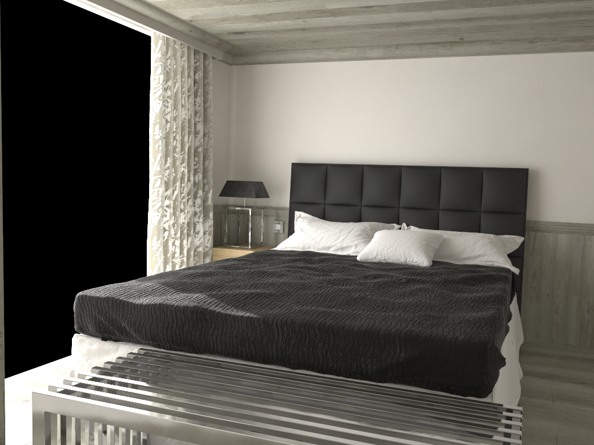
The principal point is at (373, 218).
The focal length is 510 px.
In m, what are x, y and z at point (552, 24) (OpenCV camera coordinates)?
(1.48, -1.60, 4.17)

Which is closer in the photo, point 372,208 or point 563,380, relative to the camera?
point 563,380

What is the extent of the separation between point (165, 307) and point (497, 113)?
351 centimetres

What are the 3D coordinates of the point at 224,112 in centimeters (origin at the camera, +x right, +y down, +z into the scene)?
(-164, -117, 558)

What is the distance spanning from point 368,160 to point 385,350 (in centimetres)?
325

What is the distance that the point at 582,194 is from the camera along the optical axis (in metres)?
4.64

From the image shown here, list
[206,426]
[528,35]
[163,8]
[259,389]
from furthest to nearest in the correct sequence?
[528,35], [163,8], [259,389], [206,426]

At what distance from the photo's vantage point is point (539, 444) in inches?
112

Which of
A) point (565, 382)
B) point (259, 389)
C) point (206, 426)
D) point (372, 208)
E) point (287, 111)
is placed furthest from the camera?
point (287, 111)

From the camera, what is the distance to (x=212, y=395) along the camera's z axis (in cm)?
201

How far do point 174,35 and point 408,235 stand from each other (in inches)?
106

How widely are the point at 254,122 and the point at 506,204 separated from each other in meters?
2.85

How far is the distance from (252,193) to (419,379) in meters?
3.40

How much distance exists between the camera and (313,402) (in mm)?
2007

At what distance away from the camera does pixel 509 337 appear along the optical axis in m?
3.31

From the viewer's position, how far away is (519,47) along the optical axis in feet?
15.3

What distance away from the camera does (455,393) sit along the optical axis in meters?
2.16

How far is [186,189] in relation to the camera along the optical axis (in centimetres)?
482

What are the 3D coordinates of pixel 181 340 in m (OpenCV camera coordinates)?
(-0.95, 0.61, 2.51)

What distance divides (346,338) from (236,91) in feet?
13.6

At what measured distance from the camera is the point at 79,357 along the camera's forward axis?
107 inches

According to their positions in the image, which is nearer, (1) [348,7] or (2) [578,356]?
(1) [348,7]

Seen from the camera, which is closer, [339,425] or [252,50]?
[339,425]
